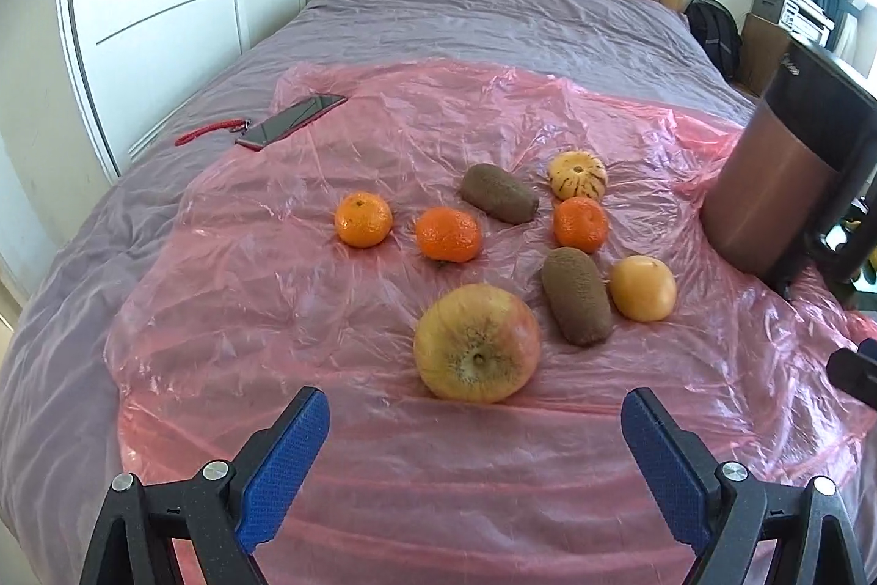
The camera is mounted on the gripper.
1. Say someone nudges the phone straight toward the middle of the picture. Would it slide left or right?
right
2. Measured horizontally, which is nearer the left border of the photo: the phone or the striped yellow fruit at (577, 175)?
the phone
